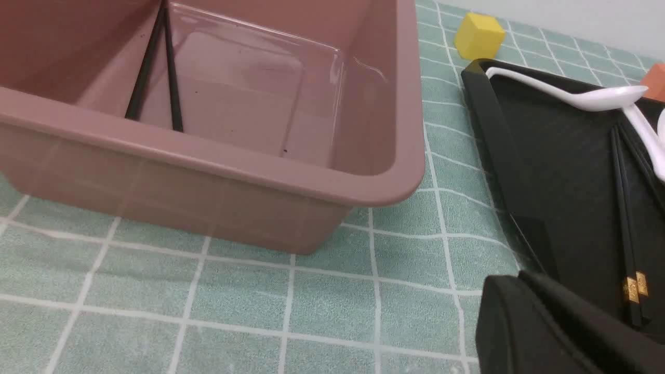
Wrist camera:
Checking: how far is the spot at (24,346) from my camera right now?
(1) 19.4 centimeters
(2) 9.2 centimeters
(1) 19.4 centimeters
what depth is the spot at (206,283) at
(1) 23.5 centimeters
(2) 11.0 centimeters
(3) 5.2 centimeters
(1) 23.5 centimeters
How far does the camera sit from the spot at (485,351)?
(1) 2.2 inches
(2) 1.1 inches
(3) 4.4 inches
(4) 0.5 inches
(3) 4.4 inches
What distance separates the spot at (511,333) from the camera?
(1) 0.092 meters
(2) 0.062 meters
(1) 0.092 meters
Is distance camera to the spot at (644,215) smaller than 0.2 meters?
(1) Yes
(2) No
(2) No
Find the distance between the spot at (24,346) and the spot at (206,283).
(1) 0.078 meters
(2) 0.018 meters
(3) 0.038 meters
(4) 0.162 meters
(1) 0.078 meters
